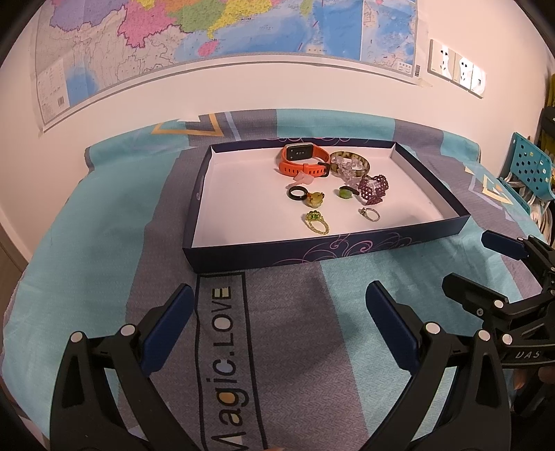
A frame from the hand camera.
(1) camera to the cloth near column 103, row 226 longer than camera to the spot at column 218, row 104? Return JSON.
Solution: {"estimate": false}
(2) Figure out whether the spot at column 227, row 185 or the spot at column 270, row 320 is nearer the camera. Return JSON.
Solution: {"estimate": "spot at column 270, row 320"}
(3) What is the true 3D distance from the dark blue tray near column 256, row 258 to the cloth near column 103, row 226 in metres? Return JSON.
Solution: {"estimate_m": 0.206}
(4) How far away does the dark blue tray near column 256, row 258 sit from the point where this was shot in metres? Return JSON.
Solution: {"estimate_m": 0.159}
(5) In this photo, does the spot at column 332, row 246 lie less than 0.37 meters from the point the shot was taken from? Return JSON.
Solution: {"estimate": true}
